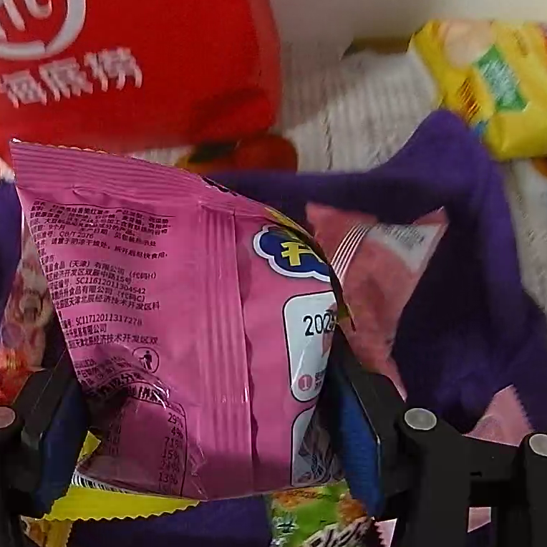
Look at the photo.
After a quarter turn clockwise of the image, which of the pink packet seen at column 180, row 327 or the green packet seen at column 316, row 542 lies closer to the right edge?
The pink packet
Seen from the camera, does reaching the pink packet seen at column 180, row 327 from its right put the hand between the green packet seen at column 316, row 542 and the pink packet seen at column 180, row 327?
Yes
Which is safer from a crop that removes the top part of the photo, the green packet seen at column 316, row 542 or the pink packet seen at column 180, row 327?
The green packet
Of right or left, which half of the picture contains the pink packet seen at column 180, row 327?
Left
